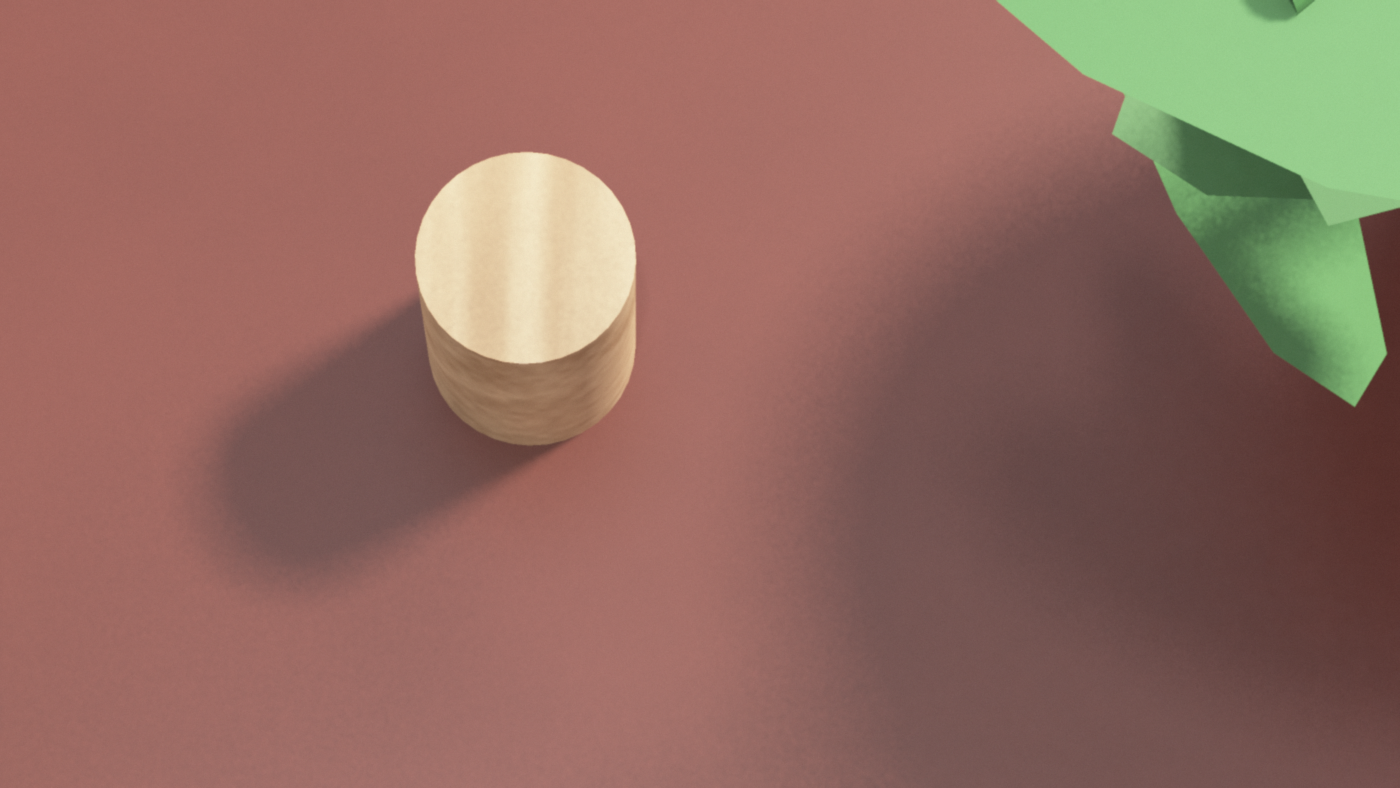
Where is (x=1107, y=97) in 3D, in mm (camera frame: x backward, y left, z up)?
(-631, -53, 39)

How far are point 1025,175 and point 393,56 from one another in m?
0.084

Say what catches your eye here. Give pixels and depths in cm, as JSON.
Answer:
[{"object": "cylinder", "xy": [528, 297], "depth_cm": 58.2}]

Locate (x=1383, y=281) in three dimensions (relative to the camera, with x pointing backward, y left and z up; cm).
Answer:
(-62.5, -8.9, 1.5)

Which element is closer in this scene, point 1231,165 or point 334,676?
point 1231,165

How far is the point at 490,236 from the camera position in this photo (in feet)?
1.916

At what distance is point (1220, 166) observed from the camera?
33.4 centimetres

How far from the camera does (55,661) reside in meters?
0.610

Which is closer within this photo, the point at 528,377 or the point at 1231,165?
the point at 1231,165

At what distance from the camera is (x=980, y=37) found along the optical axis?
24.93 inches

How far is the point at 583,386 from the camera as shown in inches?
23.53

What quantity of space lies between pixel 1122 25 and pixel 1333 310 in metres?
0.094

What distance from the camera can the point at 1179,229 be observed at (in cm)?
62.7

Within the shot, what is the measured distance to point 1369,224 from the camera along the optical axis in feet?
2.058

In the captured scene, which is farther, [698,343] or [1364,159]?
[698,343]

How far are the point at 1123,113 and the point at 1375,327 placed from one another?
53mm

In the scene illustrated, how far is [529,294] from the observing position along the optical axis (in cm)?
58.2

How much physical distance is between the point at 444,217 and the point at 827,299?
6.2 centimetres
